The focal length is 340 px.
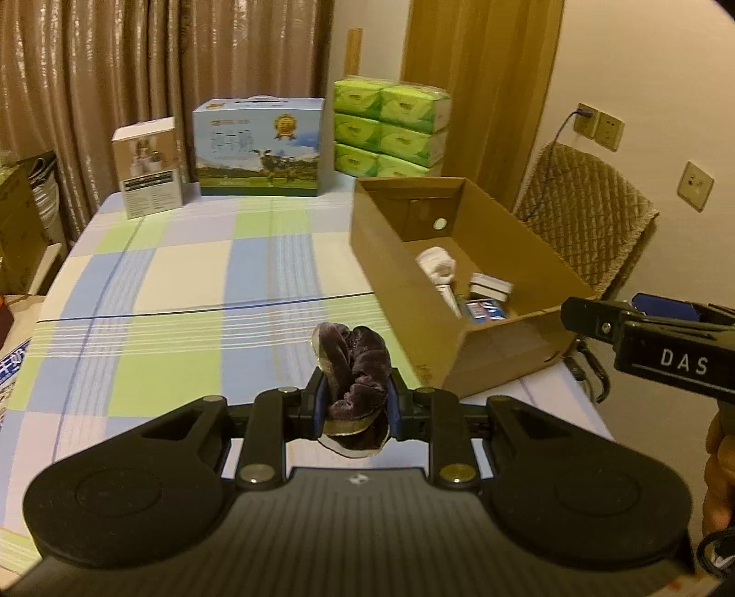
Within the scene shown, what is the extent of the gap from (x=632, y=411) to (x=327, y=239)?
0.907 m

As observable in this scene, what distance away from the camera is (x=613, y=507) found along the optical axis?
0.039 meters

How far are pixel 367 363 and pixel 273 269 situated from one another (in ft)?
1.383

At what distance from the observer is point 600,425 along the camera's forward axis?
13.46 inches

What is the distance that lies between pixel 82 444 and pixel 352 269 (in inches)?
18.40

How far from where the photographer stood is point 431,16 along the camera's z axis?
610 millimetres

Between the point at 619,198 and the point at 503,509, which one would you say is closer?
the point at 503,509

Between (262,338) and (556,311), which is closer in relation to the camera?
(556,311)

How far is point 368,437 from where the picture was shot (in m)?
0.133

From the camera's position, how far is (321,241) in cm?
60.7

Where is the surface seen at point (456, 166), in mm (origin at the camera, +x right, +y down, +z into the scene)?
(285, -363, 919)

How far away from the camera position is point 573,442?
0.203 ft

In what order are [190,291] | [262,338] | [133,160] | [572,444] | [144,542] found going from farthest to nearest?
[133,160], [190,291], [262,338], [572,444], [144,542]

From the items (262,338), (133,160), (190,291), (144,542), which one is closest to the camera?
(144,542)

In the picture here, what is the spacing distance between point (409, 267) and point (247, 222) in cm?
38.6

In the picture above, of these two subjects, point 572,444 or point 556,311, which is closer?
point 572,444

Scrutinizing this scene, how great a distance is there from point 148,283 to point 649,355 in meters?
0.589

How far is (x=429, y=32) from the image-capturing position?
2.103 ft

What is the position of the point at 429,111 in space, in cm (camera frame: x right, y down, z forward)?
(14.6, -36.9, 62.2)

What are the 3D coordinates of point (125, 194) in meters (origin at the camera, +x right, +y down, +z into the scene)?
(-0.481, -0.201, 0.569)

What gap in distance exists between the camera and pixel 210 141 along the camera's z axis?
62.2 centimetres

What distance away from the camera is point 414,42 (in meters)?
0.654

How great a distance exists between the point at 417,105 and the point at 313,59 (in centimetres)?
95.5
